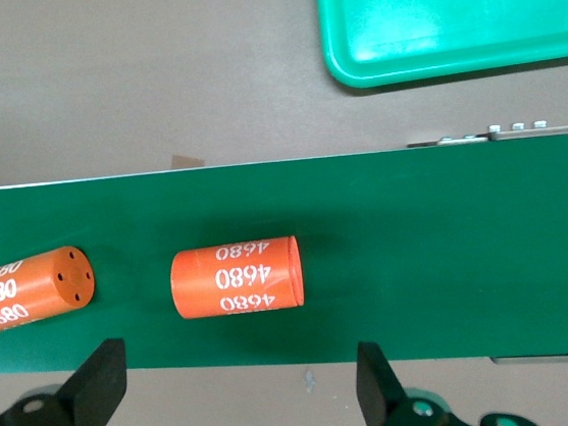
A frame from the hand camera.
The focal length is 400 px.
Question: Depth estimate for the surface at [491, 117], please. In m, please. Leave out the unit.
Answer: 0.321

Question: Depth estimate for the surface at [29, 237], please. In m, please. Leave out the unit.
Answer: 0.287

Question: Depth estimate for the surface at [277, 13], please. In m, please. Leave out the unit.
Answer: 0.318

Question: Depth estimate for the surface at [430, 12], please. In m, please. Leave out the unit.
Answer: 0.311

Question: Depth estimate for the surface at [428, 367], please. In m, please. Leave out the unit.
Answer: 0.360

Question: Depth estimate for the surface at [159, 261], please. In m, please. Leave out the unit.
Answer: 0.284

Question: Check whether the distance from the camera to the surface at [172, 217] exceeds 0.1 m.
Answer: Yes

